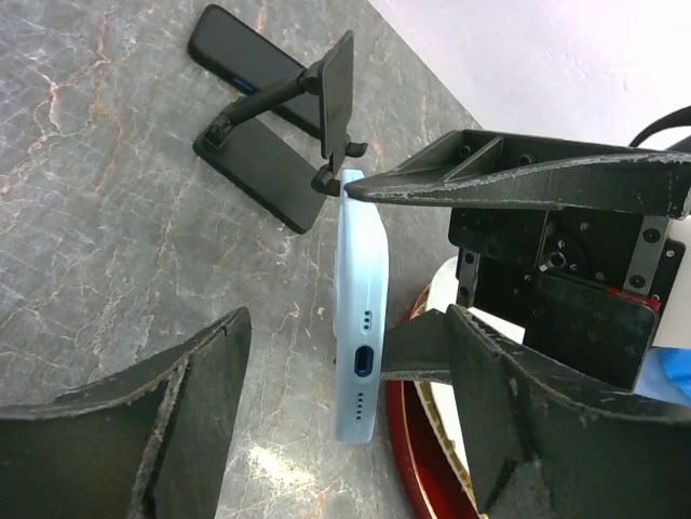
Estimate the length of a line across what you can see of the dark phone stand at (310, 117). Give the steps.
True size ≈ 12.2 cm
Edges: (246, 191), (352, 70)
Size in pixels = sqrt((352 - 246)^2 + (191 - 70)^2) = 161 px
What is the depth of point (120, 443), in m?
0.061
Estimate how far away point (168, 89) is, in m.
0.332
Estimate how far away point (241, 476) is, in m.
0.255
